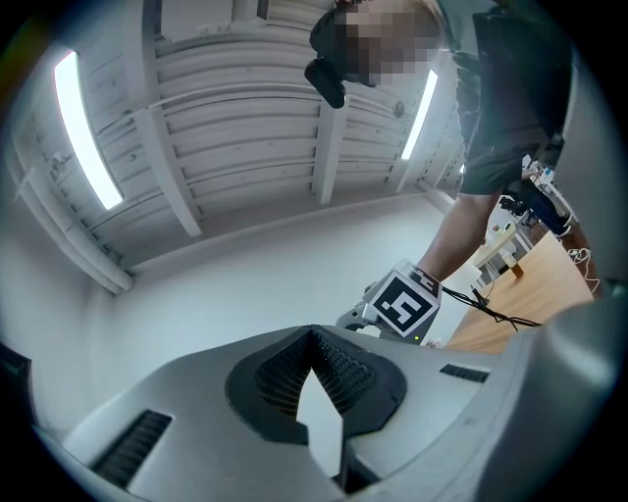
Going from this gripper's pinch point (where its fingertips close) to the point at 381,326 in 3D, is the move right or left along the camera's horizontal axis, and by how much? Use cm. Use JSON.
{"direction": "right", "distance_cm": 10.0}

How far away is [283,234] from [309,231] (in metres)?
0.312

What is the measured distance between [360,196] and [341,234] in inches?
30.02

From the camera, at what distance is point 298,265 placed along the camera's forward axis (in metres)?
1.475

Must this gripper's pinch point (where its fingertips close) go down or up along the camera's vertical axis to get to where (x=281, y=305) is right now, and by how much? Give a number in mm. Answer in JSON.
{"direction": "down", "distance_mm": 440}

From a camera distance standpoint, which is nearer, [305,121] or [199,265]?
[305,121]

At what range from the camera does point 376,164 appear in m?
2.005

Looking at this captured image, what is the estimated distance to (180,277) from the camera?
1257 millimetres

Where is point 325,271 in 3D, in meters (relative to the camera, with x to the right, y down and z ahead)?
(0.121, 0.219, 1.453)

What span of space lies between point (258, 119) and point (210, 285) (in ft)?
5.334

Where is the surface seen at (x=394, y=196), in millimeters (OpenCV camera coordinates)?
(1394, -897, 2256)

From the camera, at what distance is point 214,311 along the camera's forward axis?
1.136 meters

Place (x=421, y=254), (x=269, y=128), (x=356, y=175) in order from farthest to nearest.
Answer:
(x=356, y=175) → (x=421, y=254) → (x=269, y=128)

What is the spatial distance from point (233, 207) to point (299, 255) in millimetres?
957

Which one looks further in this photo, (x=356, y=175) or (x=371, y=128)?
(x=356, y=175)

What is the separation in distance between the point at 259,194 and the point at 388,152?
6.550ft

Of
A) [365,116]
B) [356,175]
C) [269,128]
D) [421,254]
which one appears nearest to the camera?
[269,128]

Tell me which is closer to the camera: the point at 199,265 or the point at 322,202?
the point at 199,265

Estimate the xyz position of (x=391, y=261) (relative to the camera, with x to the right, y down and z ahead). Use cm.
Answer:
(89.1, 13.9, 157.5)

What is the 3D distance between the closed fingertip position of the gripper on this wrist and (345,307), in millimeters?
1267

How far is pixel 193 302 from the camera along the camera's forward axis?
3.776 ft

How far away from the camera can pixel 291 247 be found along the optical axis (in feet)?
5.217

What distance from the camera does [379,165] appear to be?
80.39 inches

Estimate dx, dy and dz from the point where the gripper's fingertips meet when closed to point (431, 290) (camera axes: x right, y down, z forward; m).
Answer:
(0.136, -0.002, 0.039)

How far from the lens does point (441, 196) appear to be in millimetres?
2474

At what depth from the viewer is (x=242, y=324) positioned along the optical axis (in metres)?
1.106

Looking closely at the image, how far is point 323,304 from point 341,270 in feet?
1.318
